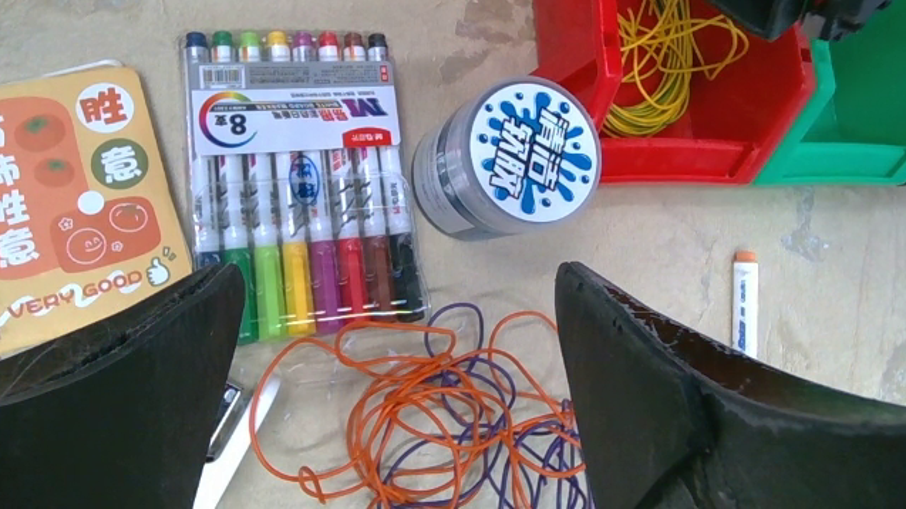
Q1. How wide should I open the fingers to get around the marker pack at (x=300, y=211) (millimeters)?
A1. 94

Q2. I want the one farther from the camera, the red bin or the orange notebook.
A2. red bin

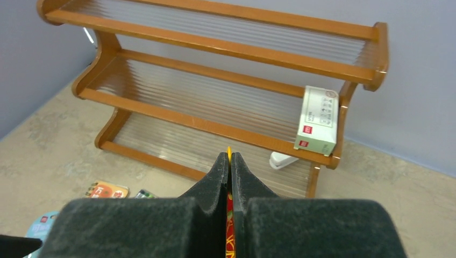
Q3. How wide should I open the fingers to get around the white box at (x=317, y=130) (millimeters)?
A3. 53

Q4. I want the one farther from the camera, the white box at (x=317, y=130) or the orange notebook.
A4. orange notebook

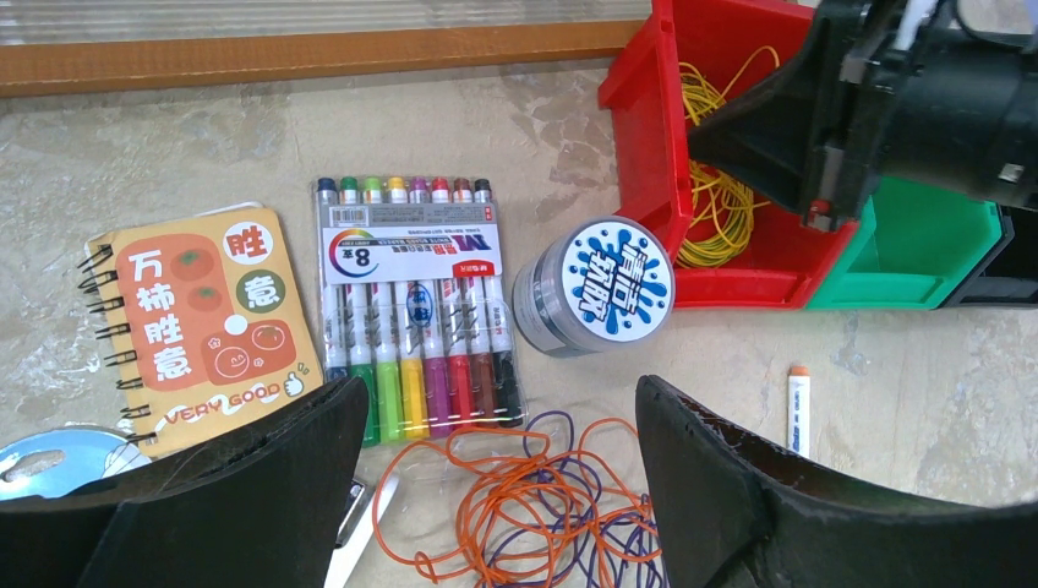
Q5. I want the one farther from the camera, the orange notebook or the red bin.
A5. red bin

